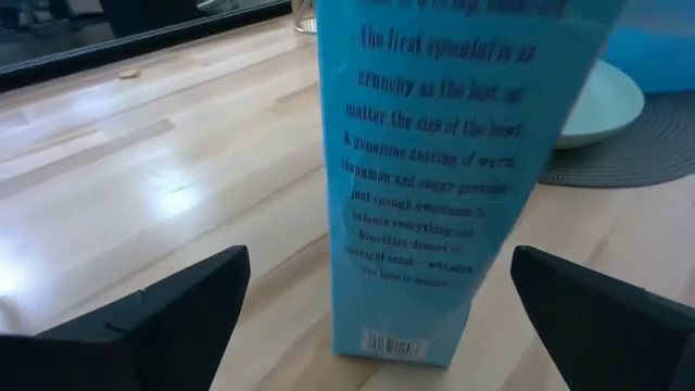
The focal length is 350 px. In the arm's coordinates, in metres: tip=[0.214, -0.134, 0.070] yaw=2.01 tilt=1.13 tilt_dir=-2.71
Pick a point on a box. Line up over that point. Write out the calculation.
Box: pixel (436, 186)
Where the gripper would land: (382, 260)
Gap right in the image ≈ 0.011 m
Gap up in the image ≈ 0.000 m
Image right, in the arm's axes = (cos(yaw), sin(yaw)) = (cos(2.01), sin(2.01)) = (-0.425, 0.905)
Image up, in the arm's axes = (-sin(yaw), cos(yaw)) = (-0.905, -0.425)
Move = gap right × image right + gap up × image up = 0.011 × (-0.425, 0.905) + 0.000 × (-0.905, -0.425) = (-0.005, 0.010) m
Goal = tip + move = (0.214, -0.134) + (-0.005, 0.010) = (0.209, -0.124) m
Length of the move = √((-0.005)² + 0.010²) = 0.011 m
Lined up before the move (within 0.02 m)? 0.011 < 0.02, so yes
